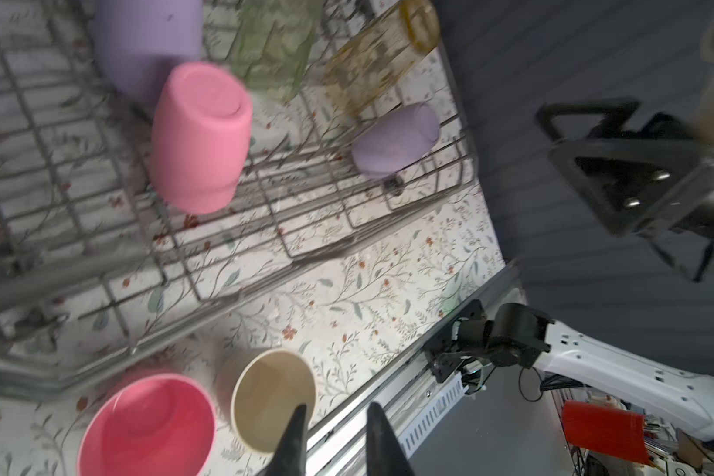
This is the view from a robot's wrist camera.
<question>What's the minimum gripper opening that fits around the lilac cup seen at x=393, y=144? Tell me briefly.</question>
<answer>Maybe 2.7in.</answer>
<question>So how far away from us is the beige cup seen at x=265, y=380 in this picture? Tell me briefly.</question>
<answer>The depth is 12.5in.</answer>
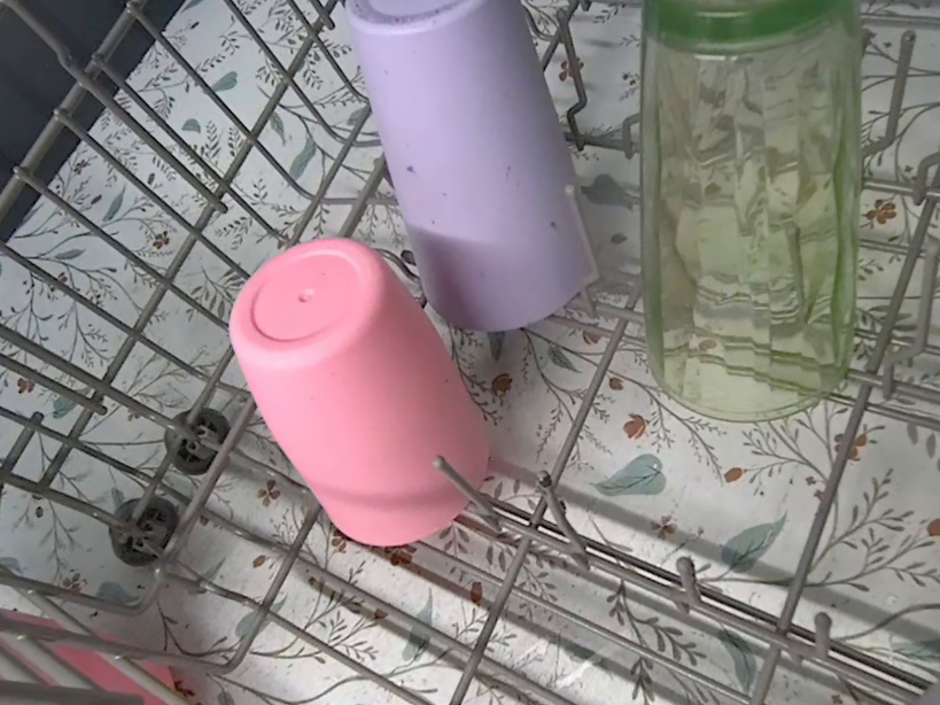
<question>What's the minimum gripper opening that fits around the pink cup seen at x=355, y=381? Tell me briefly.</question>
<answer>Maybe 2.6in.</answer>
<question>So how far away from us is the lilac plastic tumbler seen at x=478, y=152 in this picture? Tell me briefly.</question>
<answer>The depth is 11.2in.</answer>
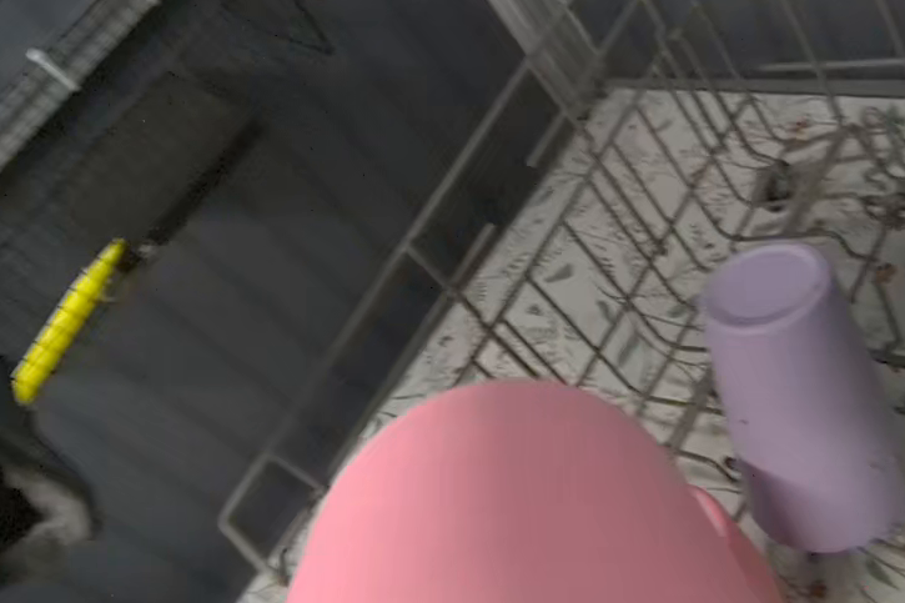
<question>What's the minimum gripper opening that fits around the lilac plastic tumbler seen at x=790, y=358? Tell me briefly.</question>
<answer>Maybe 2.7in.</answer>
<question>So how far away from us is the lilac plastic tumbler seen at x=790, y=358 in this picture? Tell me briefly.</question>
<answer>The depth is 13.7in.</answer>
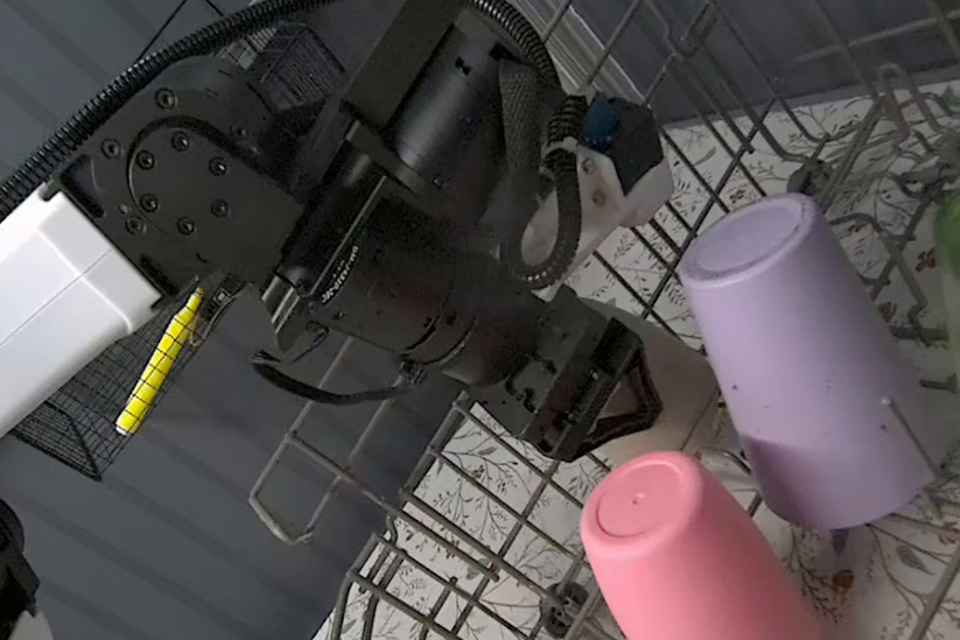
<question>So how far away from us is the lilac plastic tumbler seen at x=820, y=386 in this picture? Tell me briefly.</question>
<answer>The depth is 12.7in.</answer>
